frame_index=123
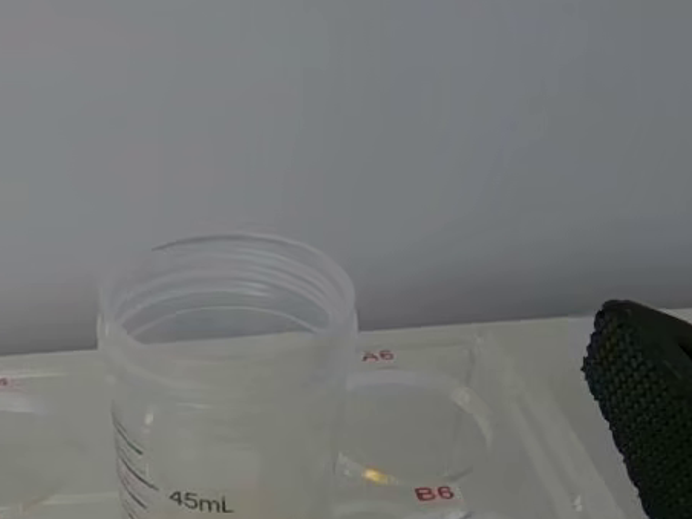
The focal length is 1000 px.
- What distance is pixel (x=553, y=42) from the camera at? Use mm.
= 306
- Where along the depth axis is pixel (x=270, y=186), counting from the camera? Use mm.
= 305
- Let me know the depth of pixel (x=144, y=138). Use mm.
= 285
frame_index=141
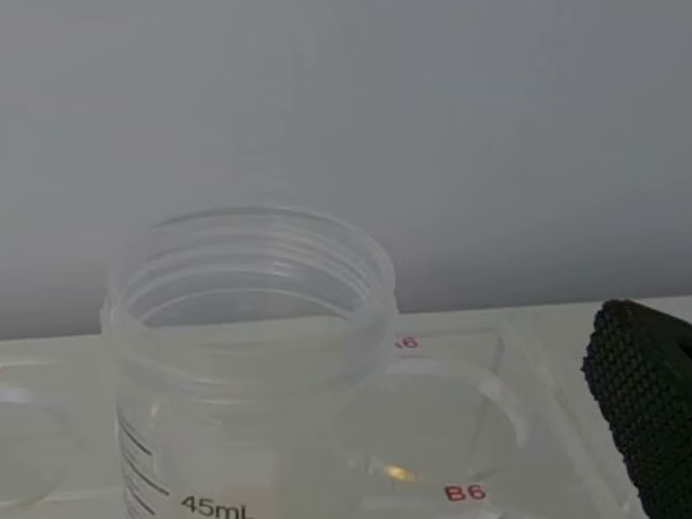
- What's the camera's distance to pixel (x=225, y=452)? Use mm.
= 97
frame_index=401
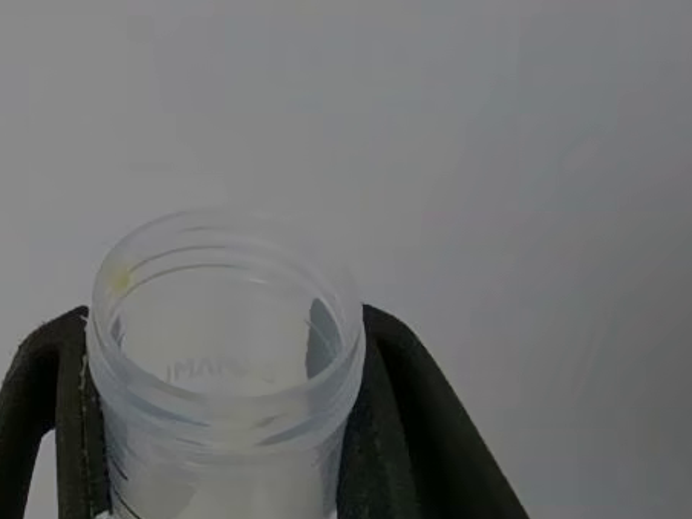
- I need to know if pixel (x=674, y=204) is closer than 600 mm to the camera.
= yes
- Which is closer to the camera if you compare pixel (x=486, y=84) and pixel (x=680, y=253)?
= pixel (x=486, y=84)
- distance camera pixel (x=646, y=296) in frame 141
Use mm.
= 354
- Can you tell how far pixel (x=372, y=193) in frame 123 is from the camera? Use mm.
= 316
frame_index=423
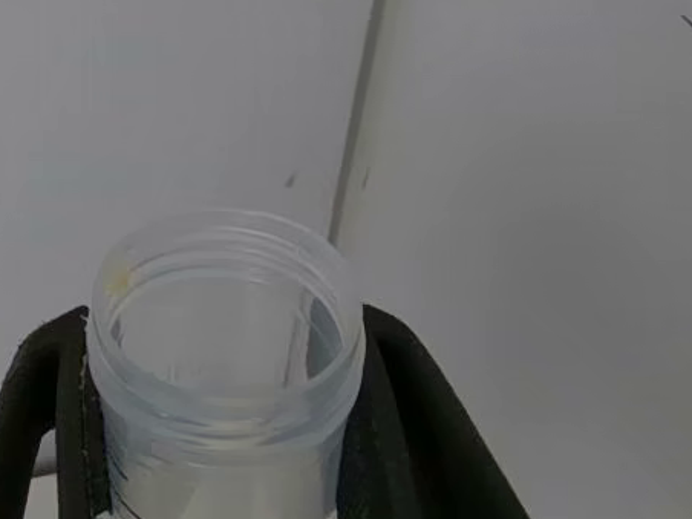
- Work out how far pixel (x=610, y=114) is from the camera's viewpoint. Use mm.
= 237
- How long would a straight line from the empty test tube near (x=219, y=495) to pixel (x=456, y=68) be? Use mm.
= 172
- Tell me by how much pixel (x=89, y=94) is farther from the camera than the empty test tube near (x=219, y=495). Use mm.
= 149
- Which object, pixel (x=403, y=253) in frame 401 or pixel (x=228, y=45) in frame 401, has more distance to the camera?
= pixel (x=403, y=253) in frame 401
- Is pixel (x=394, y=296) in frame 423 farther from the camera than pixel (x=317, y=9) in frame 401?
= yes
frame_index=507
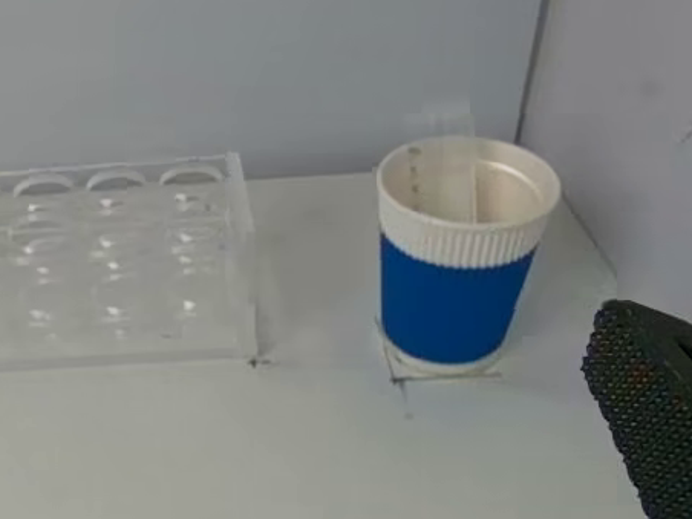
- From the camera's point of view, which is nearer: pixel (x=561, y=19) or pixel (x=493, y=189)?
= pixel (x=493, y=189)
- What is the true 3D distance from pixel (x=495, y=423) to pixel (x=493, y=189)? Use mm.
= 106
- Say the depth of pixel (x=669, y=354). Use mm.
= 119
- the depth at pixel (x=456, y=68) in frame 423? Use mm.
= 288
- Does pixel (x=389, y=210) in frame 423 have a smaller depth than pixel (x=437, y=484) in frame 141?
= no
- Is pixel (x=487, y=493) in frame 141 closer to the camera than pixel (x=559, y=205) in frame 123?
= yes
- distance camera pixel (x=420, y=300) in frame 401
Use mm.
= 370
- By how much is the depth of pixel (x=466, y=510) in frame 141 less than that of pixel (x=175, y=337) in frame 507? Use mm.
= 250
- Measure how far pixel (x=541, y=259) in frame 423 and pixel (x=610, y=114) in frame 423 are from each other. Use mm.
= 45
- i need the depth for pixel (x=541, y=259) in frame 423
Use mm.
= 268
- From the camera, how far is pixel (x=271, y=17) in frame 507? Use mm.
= 599
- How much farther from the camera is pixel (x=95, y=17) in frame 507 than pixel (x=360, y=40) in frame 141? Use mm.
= 296
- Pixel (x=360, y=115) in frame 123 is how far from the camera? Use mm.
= 301
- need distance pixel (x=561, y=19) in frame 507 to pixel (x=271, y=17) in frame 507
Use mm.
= 164
